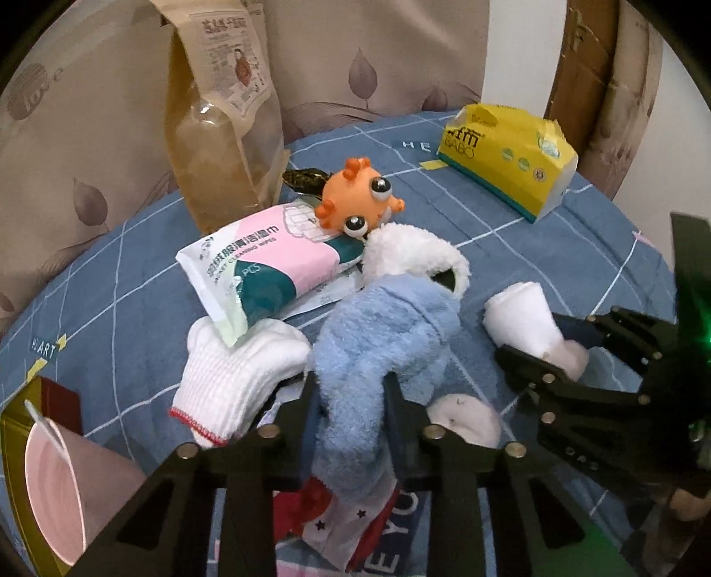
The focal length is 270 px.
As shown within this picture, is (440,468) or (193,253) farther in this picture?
(193,253)

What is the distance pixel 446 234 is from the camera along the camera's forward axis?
22.9 cm

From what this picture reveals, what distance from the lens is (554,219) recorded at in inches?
9.72

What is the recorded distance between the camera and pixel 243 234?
0.541 feet

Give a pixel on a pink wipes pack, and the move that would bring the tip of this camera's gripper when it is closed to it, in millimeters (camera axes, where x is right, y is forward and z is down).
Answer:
[267,262], offset (-50, 26, -61)

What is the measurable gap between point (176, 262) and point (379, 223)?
197 mm

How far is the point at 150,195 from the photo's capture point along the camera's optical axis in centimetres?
28.9

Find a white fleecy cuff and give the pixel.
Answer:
(413, 253)

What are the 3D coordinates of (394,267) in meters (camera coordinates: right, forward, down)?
(0.025, 0.156, -0.022)

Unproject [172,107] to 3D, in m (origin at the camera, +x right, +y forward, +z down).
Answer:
(-0.128, 0.124, -0.143)

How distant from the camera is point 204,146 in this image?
0.16 meters

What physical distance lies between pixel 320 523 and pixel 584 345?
194mm

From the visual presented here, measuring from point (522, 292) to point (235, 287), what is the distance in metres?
0.18

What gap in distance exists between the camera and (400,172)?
0.930 feet

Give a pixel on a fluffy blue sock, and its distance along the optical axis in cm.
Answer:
(382,337), 11.9 cm

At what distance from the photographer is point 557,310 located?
18.2 cm

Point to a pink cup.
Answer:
(53, 488)

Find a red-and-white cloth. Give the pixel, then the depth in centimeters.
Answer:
(338, 519), 9.7 centimeters

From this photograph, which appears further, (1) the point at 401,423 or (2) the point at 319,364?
(2) the point at 319,364

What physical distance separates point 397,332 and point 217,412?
0.10 m

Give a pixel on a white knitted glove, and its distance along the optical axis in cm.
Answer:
(240, 377), 12.5 cm

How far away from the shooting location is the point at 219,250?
157mm

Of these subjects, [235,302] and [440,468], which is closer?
[440,468]
